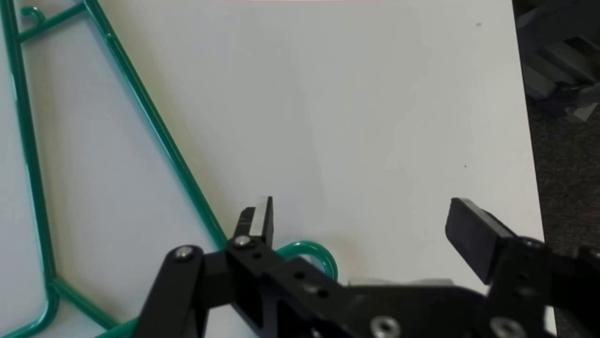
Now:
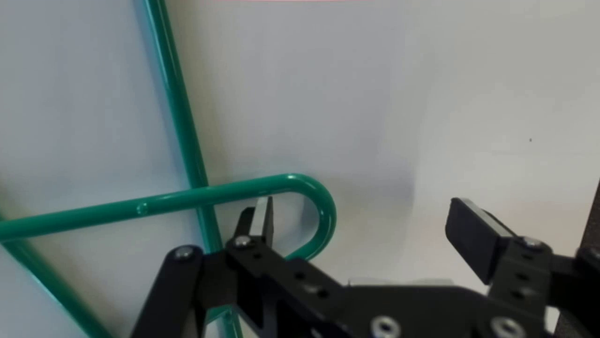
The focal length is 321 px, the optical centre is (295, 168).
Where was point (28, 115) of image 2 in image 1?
[119, 251]
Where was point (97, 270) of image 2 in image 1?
out of view
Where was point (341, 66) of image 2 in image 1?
[306, 159]
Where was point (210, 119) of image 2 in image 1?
[230, 220]
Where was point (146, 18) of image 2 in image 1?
[175, 171]
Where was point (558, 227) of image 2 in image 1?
[517, 222]
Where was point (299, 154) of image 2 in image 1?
[297, 225]
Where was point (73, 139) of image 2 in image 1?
[149, 258]
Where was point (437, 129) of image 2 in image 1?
[389, 179]
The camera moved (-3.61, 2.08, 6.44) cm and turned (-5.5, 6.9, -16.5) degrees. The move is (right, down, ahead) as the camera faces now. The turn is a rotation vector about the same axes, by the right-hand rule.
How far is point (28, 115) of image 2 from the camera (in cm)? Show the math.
In image 1: (119, 251)
Lens distortion: small
Corrected for the turn = (119, 251) rotated by (5.5, -6.9, 16.5) degrees = (55, 162)
Parallax in y = 162 - 115 = 47 px
Pixels from centre = 162 - 168 = -6 px
Depth = (focal length · move down - pixels from centre · move ahead) / parallax = (321 · 2.08 - (-6) · 6.44) / 47 = (667.68 - (-38.64)) / 47 = 706.32 / 47 = 15.0 cm
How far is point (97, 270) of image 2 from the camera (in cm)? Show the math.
In image 1: out of view, so can't triangulate
Estimated depth ≈ 16.6 cm
